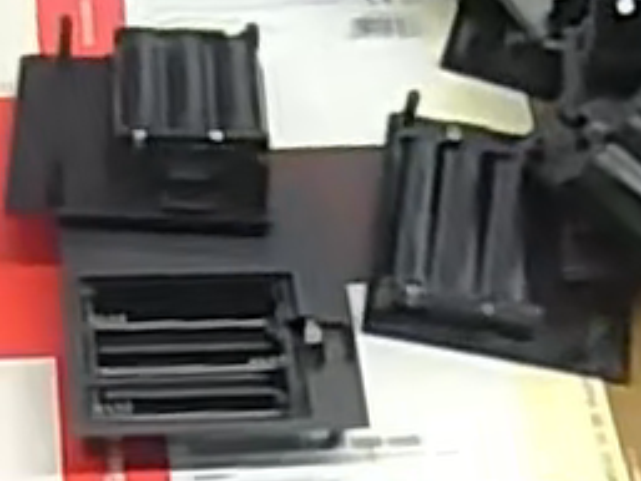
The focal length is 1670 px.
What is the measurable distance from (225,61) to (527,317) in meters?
0.119

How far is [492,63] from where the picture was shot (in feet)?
1.777

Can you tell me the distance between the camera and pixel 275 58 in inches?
21.55

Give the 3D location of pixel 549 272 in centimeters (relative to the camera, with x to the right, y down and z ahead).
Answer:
(6.8, 0.9, 51.3)

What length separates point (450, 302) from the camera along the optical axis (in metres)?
0.489

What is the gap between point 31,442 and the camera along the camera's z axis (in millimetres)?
458

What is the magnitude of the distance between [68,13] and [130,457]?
155 mm

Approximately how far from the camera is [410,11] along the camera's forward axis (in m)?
0.564

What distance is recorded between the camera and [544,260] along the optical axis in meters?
0.513

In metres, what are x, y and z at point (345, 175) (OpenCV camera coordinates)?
(0.008, -0.020, 0.523)

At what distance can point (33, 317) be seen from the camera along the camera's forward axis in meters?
0.478

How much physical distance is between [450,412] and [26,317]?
0.125 metres

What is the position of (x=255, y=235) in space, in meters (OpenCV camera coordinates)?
(-0.019, -0.001, 0.481)

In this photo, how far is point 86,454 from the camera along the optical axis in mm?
458

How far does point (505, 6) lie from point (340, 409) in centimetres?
15.5

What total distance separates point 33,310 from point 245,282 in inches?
2.45

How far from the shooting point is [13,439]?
45.7cm
